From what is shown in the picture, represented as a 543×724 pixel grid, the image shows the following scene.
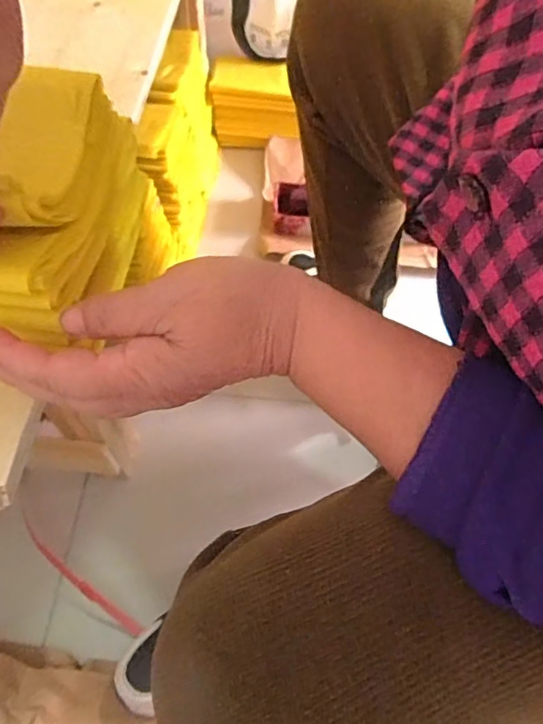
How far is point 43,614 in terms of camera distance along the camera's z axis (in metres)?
0.63

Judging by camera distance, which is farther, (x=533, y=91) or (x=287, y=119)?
(x=287, y=119)

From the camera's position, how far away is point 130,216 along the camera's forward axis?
12.71 inches

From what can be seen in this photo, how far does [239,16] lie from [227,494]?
31.52 inches

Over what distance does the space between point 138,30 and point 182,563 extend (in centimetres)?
53.8

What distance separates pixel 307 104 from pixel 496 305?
0.43m

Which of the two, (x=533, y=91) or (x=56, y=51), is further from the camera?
(x=56, y=51)

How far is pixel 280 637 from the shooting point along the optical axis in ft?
0.67

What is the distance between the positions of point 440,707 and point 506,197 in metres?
0.18

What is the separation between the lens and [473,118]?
20.6cm

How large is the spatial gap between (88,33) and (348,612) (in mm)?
486

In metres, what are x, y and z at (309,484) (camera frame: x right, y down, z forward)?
(0.054, 0.158, 0.696)

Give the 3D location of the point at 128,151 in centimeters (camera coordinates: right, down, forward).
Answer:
(-7.6, -11.4, 31.8)

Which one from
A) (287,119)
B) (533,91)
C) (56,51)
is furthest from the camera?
(287,119)

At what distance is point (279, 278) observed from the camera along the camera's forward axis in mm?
238

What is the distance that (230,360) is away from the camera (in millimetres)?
230

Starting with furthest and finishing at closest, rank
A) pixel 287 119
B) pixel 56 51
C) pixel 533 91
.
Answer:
pixel 287 119 → pixel 56 51 → pixel 533 91

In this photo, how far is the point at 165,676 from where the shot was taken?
21.5 centimetres

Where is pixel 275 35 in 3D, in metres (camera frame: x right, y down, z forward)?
(0.016, -0.560, 1.001)

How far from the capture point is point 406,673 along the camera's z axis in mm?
203

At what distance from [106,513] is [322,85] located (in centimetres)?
52.6

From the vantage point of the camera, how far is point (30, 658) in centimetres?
57.6
